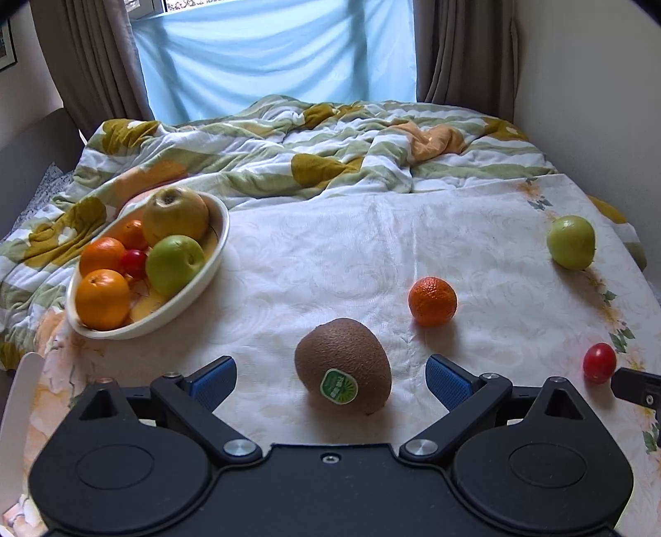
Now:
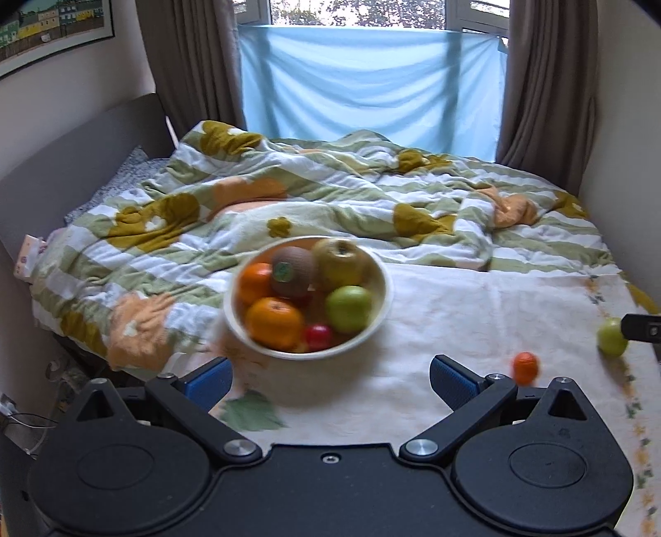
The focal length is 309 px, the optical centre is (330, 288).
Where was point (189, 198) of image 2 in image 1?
[93, 201]
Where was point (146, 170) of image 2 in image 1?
[60, 185]
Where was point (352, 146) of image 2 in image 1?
[256, 113]
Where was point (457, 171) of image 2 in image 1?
[370, 114]
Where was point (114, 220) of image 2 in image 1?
[28, 241]
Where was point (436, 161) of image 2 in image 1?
[348, 110]
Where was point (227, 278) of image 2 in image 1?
hidden
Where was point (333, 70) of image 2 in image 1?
[232, 43]
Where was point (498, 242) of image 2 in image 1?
[421, 175]
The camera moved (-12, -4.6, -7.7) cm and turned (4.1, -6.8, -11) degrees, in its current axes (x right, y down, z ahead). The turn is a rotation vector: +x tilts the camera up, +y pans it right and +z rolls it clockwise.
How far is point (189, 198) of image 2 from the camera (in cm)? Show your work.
Same point in image 1: (93, 201)
Lens distortion: too large to triangulate
Estimated depth ≈ 87.0 cm
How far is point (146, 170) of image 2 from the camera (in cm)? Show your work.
Same point in image 1: (60, 185)
Lens distortion: too large to triangulate
Estimated depth ≈ 106.5 cm
